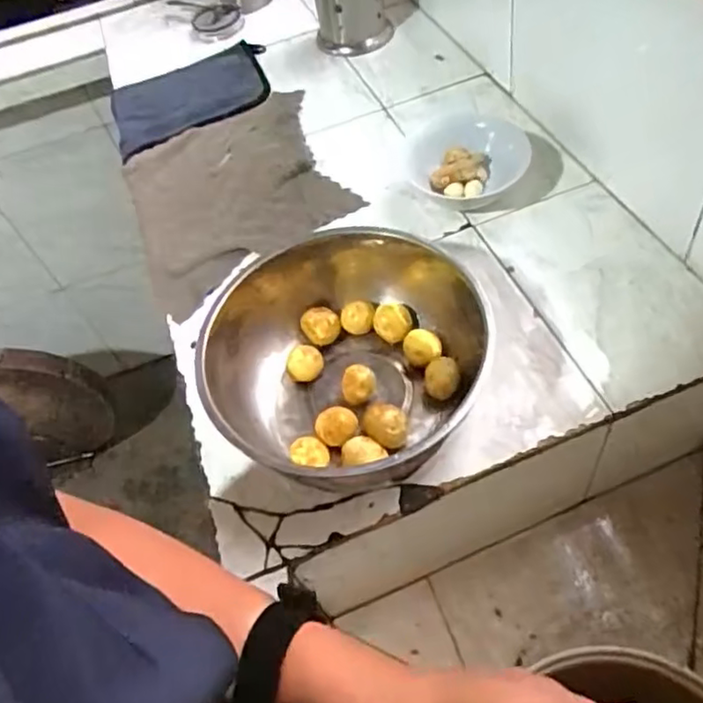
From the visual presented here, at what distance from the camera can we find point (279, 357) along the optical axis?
55.5cm

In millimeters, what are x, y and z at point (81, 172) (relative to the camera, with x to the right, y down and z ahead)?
(-475, -317, 1089)

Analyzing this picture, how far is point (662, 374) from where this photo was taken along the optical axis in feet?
1.673

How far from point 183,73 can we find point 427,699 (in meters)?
0.840

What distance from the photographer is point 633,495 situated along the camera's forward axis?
0.645 meters

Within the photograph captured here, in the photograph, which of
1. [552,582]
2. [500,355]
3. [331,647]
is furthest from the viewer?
[552,582]

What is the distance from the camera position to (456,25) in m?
0.848

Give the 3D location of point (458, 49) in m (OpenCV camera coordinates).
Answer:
(0.149, -0.420, 0.832)

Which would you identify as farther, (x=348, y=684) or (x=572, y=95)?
(x=572, y=95)

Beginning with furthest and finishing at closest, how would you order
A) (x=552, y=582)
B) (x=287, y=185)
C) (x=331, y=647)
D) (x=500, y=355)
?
1. (x=287, y=185)
2. (x=552, y=582)
3. (x=500, y=355)
4. (x=331, y=647)

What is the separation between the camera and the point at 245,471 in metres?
0.527

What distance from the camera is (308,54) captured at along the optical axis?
0.866 metres

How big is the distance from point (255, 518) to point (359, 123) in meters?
0.505

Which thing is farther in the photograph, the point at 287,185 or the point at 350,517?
the point at 287,185

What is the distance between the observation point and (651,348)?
52.9cm

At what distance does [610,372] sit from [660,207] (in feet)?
1.447

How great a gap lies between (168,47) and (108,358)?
0.798m

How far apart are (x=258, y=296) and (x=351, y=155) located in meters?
0.264

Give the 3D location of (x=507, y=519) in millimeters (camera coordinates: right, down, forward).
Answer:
(148, 158, 593)

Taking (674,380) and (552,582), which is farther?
(552,582)

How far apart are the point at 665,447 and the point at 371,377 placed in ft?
1.056

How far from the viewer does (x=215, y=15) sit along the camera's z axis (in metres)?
0.878

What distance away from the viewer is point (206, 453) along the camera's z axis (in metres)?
0.538
